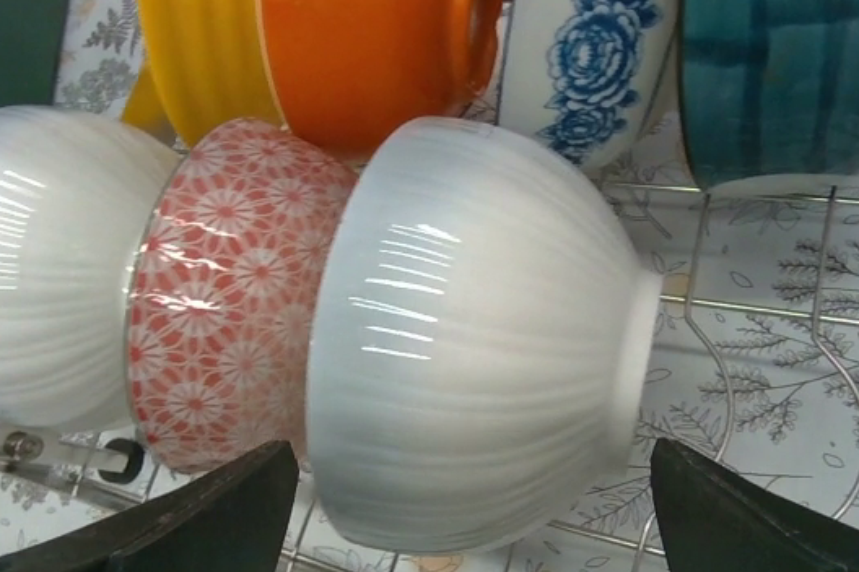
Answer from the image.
Give me the width of the white bowl at <482, 335>, please. Tell me briefly.
The true width of the white bowl at <482, 335> is 7 cm.
What's the distance to the white bowl at <482, 335> from the camera position? Tell me briefly.
Looking through the camera, the white bowl at <482, 335> is about 13 cm away.
Distance of the pink-patterned bowl at <236, 244> from the lens? Tell me briefly.
The distance between the lens and the pink-patterned bowl at <236, 244> is 16 cm.
